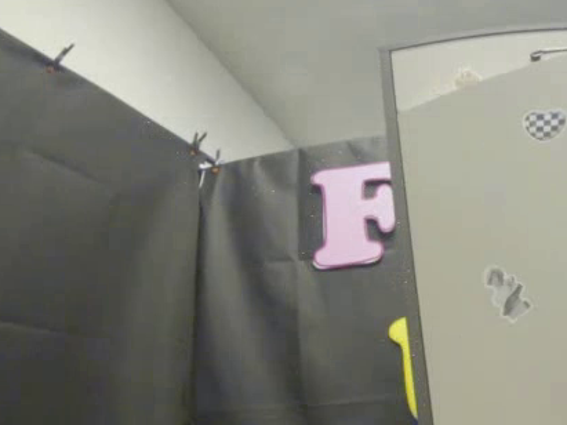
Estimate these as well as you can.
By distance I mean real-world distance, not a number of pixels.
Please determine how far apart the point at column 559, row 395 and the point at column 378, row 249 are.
My estimate is 31.1 inches.
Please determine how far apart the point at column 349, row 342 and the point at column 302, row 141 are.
My estimate is 101.0 inches.
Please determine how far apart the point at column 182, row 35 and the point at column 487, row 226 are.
My estimate is 94.1 inches.
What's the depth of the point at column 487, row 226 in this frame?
Its depth is about 17.6 inches.
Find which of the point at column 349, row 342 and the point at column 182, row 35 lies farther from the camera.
That would be the point at column 182, row 35.
